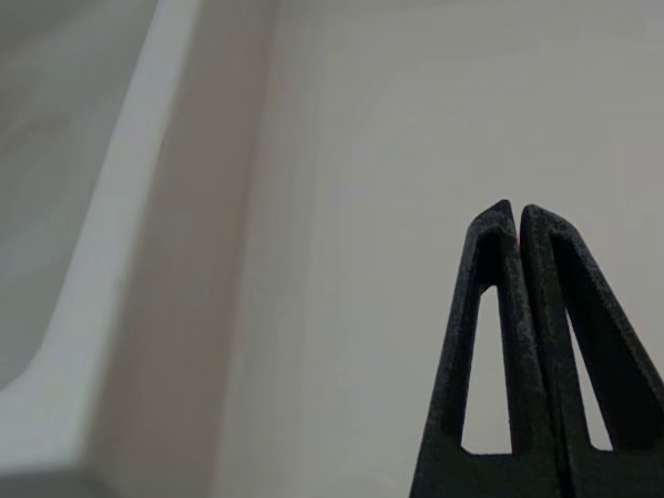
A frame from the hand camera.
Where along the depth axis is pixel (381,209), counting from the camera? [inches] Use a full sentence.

The z-distance from the camera to pixel (381,209) is 10.0 in.

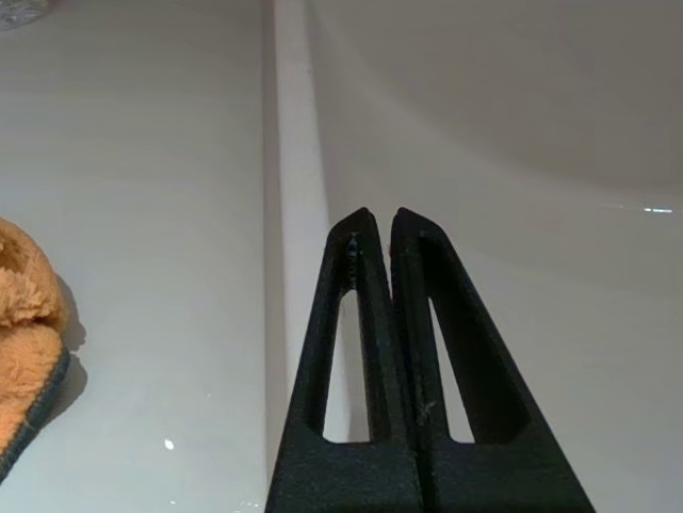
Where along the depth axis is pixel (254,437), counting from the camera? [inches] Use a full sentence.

The z-distance from the camera to pixel (254,437) is 9.4 in.

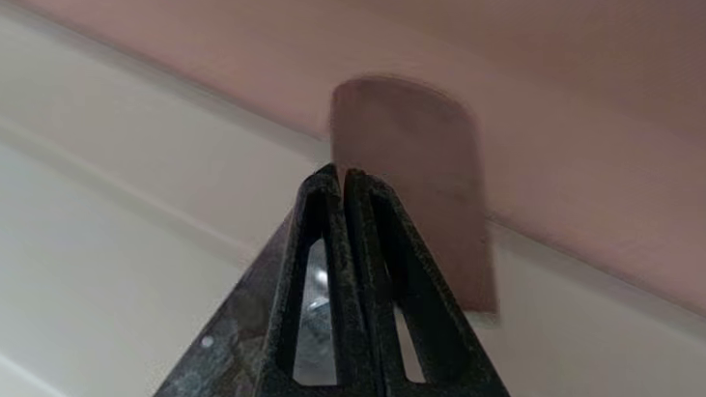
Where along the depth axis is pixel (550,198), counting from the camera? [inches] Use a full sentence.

The z-distance from the camera to pixel (550,198) is 9.3 in.

